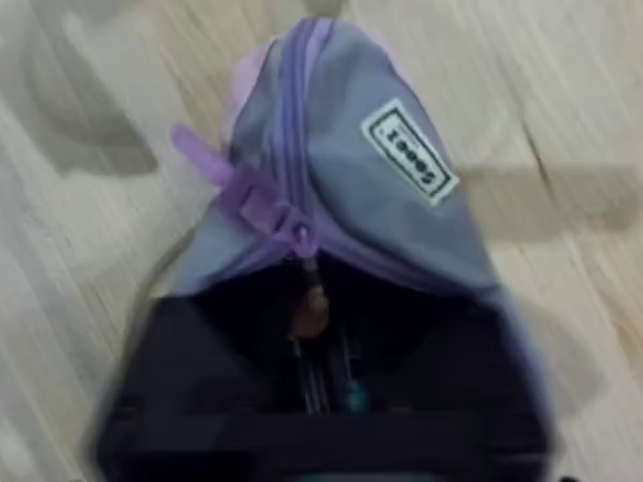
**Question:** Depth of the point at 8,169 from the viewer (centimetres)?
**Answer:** 24

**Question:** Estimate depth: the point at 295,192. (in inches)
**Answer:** 7

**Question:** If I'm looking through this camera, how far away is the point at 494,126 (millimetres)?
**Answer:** 218

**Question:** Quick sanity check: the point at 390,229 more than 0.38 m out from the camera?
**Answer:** No

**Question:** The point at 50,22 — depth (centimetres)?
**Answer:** 23

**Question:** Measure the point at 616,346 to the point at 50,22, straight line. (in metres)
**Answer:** 0.31

